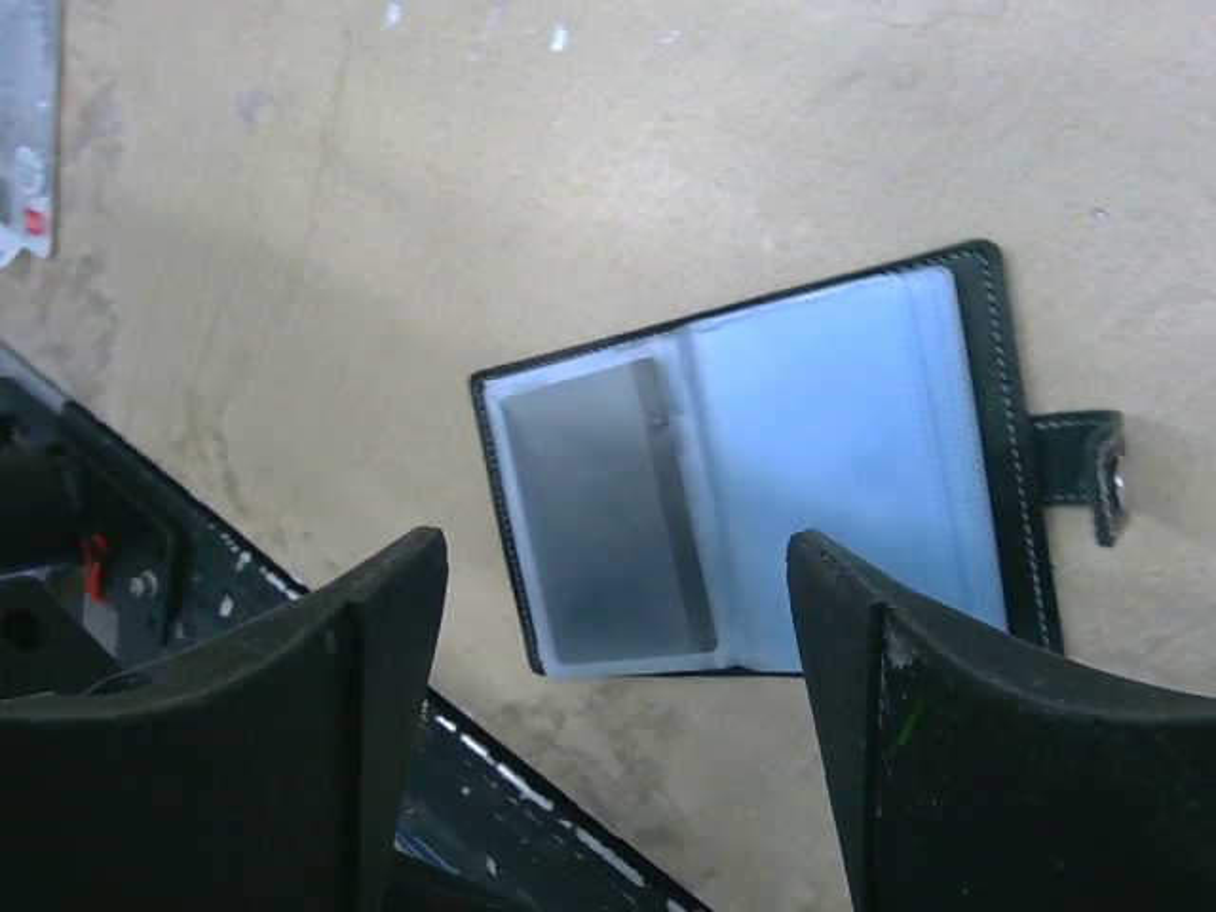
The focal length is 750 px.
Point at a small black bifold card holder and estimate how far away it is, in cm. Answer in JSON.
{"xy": [850, 407], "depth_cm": 18.0}
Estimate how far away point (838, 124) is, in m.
0.182
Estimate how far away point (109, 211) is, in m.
0.360
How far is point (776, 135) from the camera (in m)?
0.190
